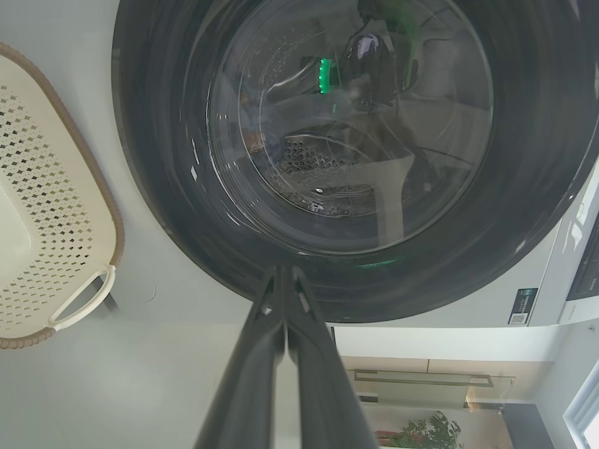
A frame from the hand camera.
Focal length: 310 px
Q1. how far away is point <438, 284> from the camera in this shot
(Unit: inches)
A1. ~14 in

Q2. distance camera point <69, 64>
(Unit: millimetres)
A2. ~323 mm

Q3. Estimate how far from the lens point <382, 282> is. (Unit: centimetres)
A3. ~38 cm

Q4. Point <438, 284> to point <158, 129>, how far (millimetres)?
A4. ~363 mm

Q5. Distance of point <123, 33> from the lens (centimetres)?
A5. ~27 cm

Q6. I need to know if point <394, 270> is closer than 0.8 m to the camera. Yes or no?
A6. yes

